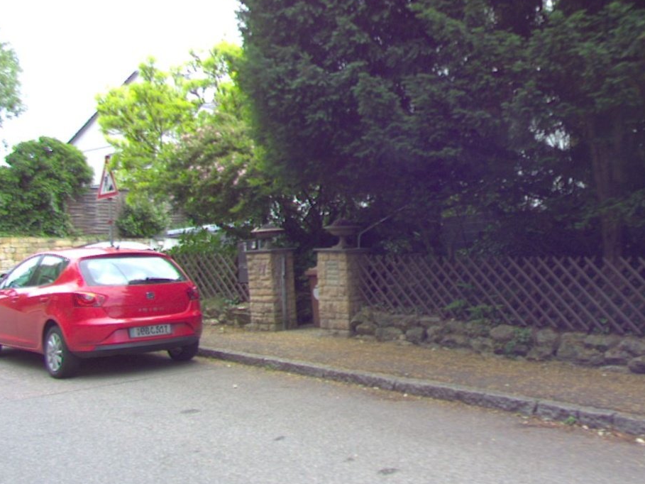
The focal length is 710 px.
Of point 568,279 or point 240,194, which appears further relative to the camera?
point 240,194

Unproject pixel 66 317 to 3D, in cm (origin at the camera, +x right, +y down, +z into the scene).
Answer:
(-270, 79, 831)

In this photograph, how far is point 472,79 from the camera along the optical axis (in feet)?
22.0

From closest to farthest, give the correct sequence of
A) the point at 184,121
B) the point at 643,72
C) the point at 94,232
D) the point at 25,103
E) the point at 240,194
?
the point at 643,72 → the point at 240,194 → the point at 184,121 → the point at 94,232 → the point at 25,103

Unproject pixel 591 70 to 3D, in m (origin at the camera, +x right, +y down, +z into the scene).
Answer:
(2.47, -1.54, 6.19)

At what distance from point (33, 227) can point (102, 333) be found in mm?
19242

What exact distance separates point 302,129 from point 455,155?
1.93 metres

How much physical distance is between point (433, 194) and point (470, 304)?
135 centimetres

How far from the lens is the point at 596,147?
7.67 m

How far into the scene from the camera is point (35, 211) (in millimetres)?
26057

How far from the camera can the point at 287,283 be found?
1104cm

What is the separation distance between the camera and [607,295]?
287 inches

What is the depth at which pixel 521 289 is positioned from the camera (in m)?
8.16

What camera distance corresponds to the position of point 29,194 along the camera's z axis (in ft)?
84.3

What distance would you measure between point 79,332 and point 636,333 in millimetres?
5873

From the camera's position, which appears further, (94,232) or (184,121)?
(94,232)

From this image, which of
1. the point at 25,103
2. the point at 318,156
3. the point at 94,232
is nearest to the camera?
the point at 318,156

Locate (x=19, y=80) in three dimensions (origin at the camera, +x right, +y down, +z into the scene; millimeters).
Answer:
(-11108, -5898, 28965)

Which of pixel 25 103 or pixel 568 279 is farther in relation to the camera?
pixel 25 103

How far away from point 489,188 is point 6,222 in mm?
21578

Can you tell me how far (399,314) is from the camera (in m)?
9.03

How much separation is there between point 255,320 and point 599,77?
6742 millimetres

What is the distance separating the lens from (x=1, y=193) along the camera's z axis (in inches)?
998
